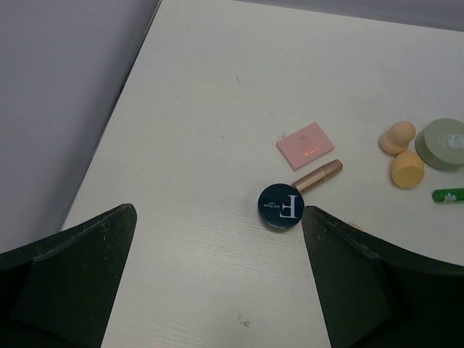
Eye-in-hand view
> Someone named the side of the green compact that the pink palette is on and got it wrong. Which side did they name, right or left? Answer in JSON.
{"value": "right"}
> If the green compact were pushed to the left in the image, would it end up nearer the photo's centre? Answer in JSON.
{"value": "yes"}
